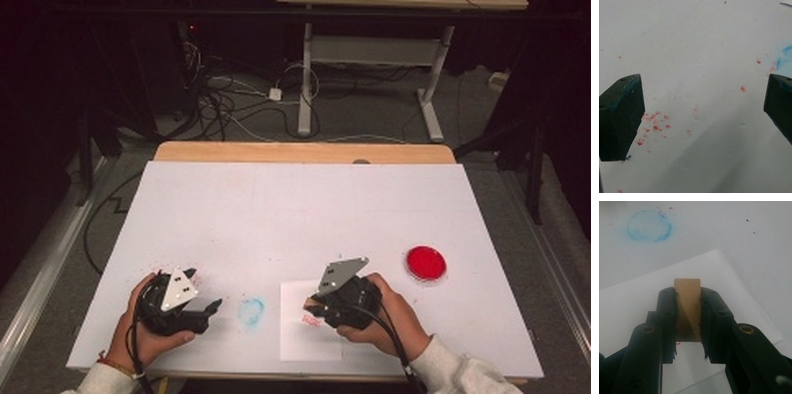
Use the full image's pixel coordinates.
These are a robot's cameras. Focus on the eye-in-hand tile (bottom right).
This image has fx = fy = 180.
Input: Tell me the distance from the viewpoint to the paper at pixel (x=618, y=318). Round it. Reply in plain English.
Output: Seen from the camera, the paper at pixel (x=618, y=318) lies at a depth of 15 cm.
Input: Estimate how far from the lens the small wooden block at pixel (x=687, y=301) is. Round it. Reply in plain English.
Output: From the viewpoint of this photo, the small wooden block at pixel (x=687, y=301) is 10 cm away.
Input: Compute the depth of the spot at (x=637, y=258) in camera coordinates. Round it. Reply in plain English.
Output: From where the picture was taken, the spot at (x=637, y=258) is about 17 cm away.
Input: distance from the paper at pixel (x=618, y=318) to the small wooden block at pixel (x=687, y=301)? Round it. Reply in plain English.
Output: Measured point to point, the paper at pixel (x=618, y=318) and the small wooden block at pixel (x=687, y=301) are 8 cm apart.
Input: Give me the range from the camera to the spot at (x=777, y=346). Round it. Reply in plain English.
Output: The camera is separated from the spot at (x=777, y=346) by 16 cm.
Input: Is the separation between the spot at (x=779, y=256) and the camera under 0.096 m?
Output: No
